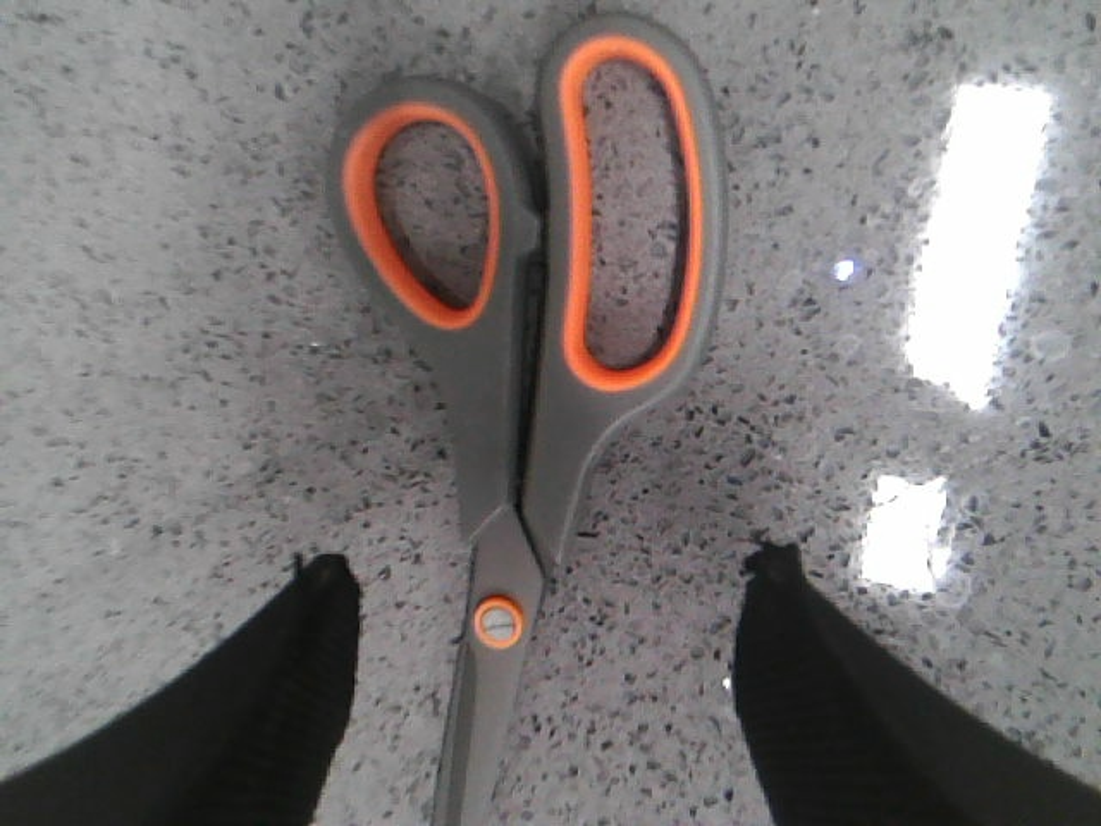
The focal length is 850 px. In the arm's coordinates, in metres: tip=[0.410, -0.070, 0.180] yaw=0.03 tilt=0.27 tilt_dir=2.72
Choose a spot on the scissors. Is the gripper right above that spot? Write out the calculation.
Scissors: at (525, 451)
Where the gripper would land: (618, 470)
Offset right in the image: about -0.018 m
Offset up in the image: about 0.005 m
Image right, in the arm's axes = (cos(yaw), sin(yaw)) = (cos(0.03), sin(0.03)) = (1.000, 0.030)
Image up, in the arm's axes = (-sin(yaw), cos(yaw)) = (-0.030, 1.000)
Move = offset right * image right + offset up * image up = -0.018 * (1.000, 0.030) + 0.005 * (-0.030, 1.000) = (-0.018, 0.004) m
New position = tip + move = (0.410, -0.070) + (-0.018, 0.004) = (0.392, -0.066) m
Distance to move = sqrt((-0.018)^2 + 0.004^2) = 0.018 m
Lined up (within 0.02 m)? 0.018 < 0.02, so yes
